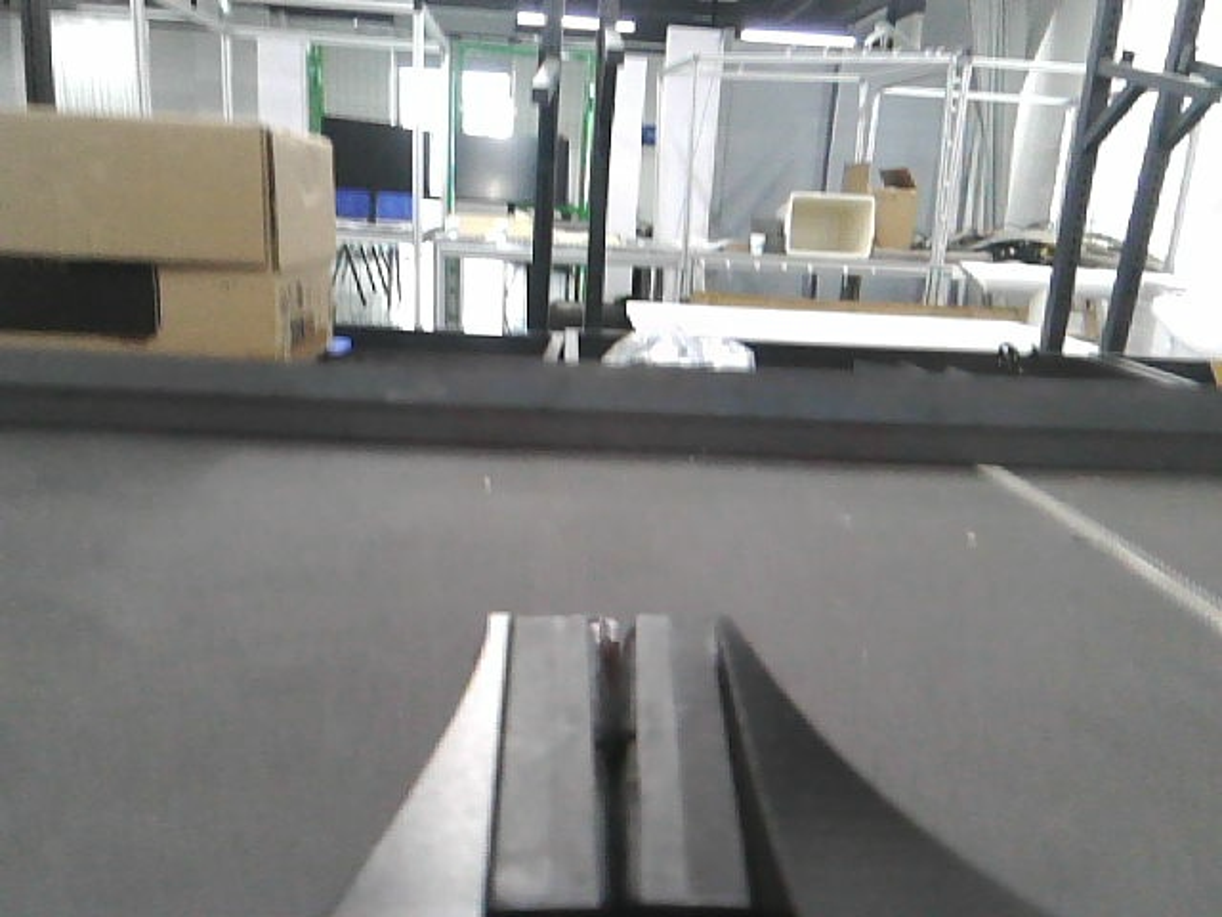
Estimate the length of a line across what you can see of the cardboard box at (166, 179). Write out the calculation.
Actual size ≈ 13.1 cm
Opposite edges: (162, 261), (170, 120)
Size in pixels = sqrt((170 - 162)^2 + (261 - 120)^2) = 141 px
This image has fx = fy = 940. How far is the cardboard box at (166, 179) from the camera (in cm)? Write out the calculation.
Distance = focal length * actual size / size in pixels = 940 * 13.1 / 141 = 87.3 cm
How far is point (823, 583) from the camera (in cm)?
64.5
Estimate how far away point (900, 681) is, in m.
0.52
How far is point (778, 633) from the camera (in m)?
0.57
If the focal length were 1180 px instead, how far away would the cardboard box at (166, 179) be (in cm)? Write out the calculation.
Distance = focal length * actual size / size in pixels = 1180 * 13.1 / 141 = 109.6 cm
